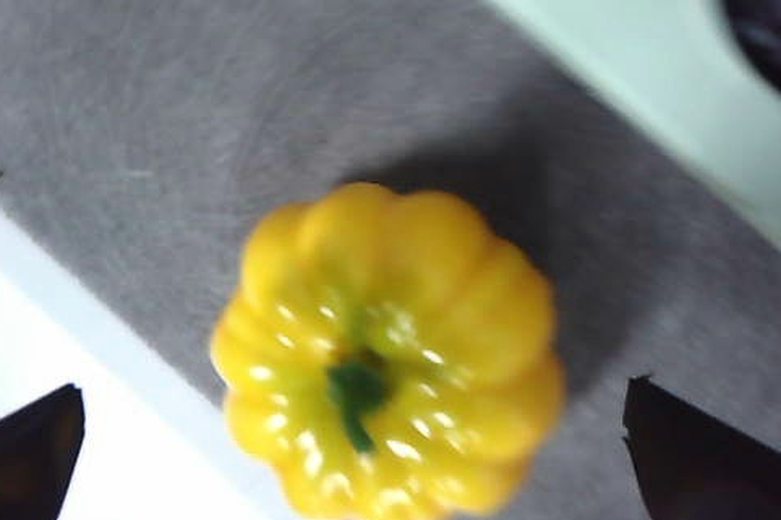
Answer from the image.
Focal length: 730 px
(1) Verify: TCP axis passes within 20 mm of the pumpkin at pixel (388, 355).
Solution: Yes
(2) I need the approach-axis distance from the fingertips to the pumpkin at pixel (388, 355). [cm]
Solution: 2.9 cm
